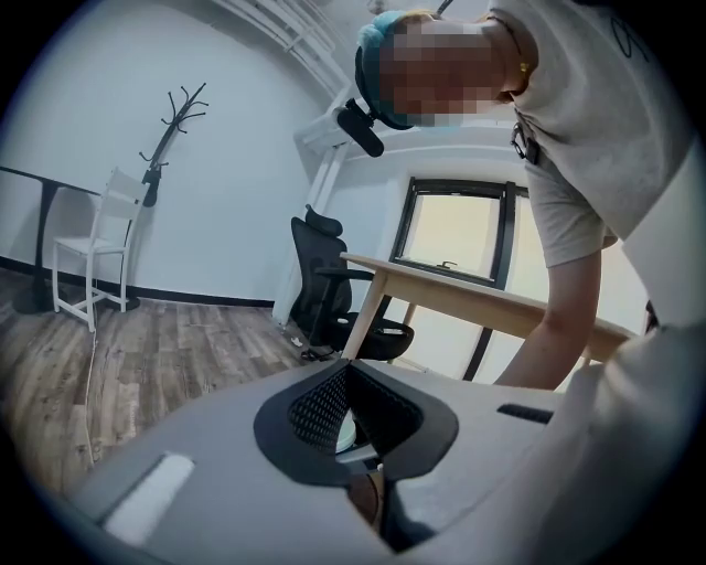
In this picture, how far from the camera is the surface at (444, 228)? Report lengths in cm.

Approx. 135.5 cm.

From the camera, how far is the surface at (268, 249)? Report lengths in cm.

Approx. 171.4 cm.

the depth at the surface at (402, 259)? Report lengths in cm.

Approx. 148.4 cm.

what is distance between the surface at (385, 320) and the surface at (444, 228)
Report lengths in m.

Approx. 1.006 m.

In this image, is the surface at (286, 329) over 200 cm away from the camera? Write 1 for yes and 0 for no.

0

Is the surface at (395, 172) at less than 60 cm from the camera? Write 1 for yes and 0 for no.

0

